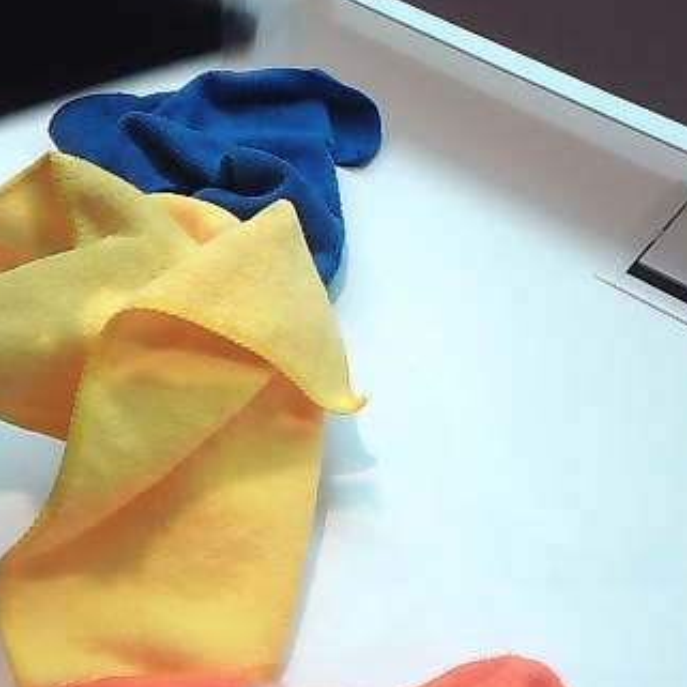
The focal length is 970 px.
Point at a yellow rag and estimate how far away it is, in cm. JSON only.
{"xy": [157, 332], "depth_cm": 34.2}
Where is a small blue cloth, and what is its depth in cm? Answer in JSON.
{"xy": [266, 153], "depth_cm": 49.4}
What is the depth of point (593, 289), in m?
0.52
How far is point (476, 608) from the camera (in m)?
0.38
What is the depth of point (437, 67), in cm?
66.4
